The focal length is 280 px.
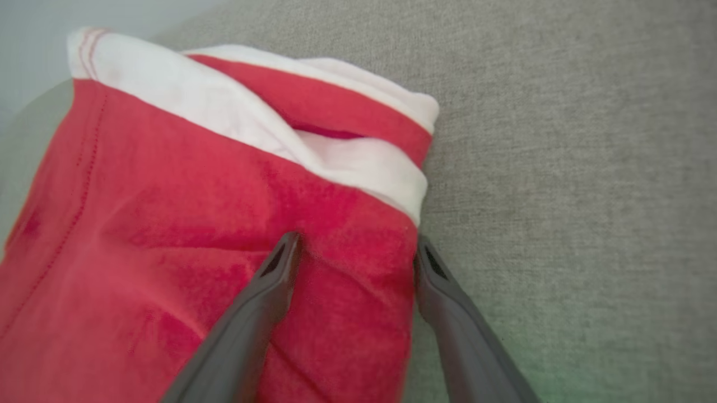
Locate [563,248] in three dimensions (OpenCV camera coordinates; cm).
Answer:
(6.3, 1.4, 8.2)

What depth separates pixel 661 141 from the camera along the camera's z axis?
80 mm

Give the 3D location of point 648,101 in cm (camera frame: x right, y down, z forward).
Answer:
(9.5, -3.3, 8.3)

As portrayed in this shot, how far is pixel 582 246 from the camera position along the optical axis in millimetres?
80

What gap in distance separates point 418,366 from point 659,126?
0.11 meters

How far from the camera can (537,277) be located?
0.08 meters

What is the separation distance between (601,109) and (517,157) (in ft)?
0.10

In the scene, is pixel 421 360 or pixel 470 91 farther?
pixel 470 91

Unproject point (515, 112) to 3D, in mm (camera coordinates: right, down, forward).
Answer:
(57, -32, 97)

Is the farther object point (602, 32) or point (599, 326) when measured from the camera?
point (602, 32)

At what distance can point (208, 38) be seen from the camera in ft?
0.64

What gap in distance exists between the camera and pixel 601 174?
0.08m

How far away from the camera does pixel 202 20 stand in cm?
20.9

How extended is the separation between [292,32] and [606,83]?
0.15 metres

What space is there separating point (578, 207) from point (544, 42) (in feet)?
0.21

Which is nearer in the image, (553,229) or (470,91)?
(553,229)

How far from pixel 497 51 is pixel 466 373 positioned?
0.11 meters

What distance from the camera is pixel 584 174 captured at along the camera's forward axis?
0.09 metres

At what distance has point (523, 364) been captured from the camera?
0.08 meters

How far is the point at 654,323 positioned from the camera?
0.07 metres
